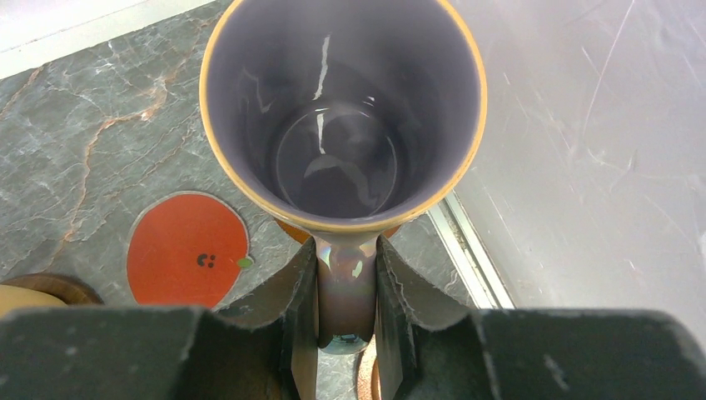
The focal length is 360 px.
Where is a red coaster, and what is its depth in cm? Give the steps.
Location: (187, 253)
Opposite edges: (130, 246), (247, 252)
Span in the image = √((247 − 130)² + (252 − 246)²) = 117 px
Physical span ≈ 7.8 cm
Distance from the camera = focal length × physical span ÷ span in the image = 360 × 7.8 ÷ 117 = 24.0 cm
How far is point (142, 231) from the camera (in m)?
0.245
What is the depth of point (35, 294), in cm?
20.3
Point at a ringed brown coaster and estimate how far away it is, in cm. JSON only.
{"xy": [369, 374], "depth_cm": 24.4}
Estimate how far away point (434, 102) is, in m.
0.132
